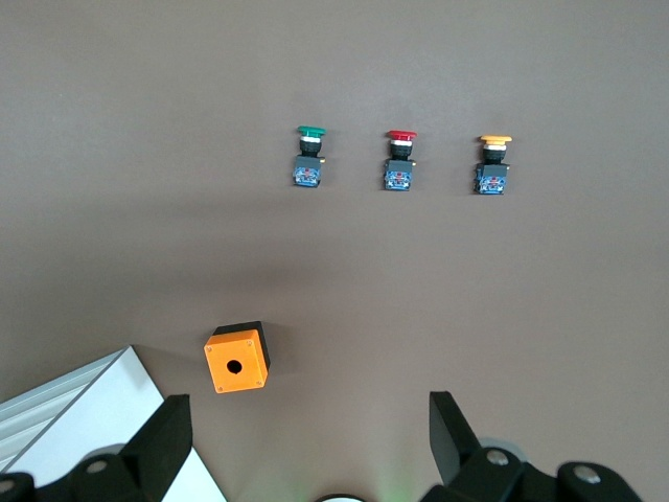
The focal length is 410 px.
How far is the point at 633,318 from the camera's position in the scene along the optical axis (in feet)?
2.022

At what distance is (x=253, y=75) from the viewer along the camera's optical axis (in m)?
0.534

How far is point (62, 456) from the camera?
438mm

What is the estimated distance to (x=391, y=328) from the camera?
0.623 meters

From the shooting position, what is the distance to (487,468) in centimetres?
10.0

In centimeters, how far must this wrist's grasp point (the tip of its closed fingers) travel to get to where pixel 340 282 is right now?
44.2

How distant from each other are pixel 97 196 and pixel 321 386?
44.1cm

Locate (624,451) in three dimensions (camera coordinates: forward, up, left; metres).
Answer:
(0.676, -0.335, -0.485)

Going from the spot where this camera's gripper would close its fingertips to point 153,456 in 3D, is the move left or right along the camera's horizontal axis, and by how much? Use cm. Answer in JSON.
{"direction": "left", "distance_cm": 4.3}

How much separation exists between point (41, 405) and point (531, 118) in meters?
0.777

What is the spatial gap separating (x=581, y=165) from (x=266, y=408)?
601 millimetres

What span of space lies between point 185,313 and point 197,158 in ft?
0.767

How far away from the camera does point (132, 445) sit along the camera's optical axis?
0.380 ft

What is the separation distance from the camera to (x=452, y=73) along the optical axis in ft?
1.741

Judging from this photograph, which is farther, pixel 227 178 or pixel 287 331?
pixel 287 331

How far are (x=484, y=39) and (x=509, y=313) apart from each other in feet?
1.274

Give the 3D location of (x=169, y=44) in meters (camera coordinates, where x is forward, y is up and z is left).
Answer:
(0.524, 0.272, 0.218)

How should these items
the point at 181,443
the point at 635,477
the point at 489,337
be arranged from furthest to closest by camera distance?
the point at 635,477
the point at 489,337
the point at 181,443

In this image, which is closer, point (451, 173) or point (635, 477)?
point (451, 173)

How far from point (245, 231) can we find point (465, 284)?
0.335 meters

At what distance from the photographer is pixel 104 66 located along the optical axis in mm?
532

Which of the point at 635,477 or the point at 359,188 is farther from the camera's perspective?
the point at 635,477

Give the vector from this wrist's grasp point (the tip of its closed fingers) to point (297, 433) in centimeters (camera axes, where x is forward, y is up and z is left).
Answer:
(50.8, -24.2, 5.5)

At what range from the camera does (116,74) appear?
21.05 inches

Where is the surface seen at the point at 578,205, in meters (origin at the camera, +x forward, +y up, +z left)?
(0.573, 0.067, -0.345)

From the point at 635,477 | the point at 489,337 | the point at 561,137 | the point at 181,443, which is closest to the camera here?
the point at 181,443

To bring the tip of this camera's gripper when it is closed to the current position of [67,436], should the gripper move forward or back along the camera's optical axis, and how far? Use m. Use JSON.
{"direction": "forward", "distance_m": 0.289}
